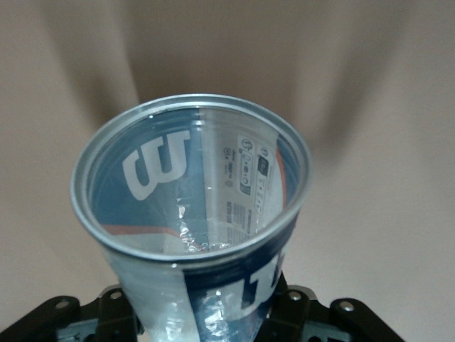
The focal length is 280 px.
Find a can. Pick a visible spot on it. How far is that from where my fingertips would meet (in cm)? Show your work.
Where the fingertips would meet: pixel (212, 278), depth ≈ 16.4 cm
Can: pixel (190, 184), depth ≈ 13.9 cm
Forward = object depth - fingertip depth = 13.9 - 16.4 = -2.5 cm
Right of the fingertips ≈ -1.0 cm
Down from the fingertips ≈ -5.7 cm
Straight-line distance = sqrt(forward^2 + right^2 + down^2) = sqrt((-2.5)^2 + (-1.0)^2 + (-5.7)^2) = 6.3 cm
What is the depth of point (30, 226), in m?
0.192
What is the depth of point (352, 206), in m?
0.176
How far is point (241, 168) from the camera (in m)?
0.130
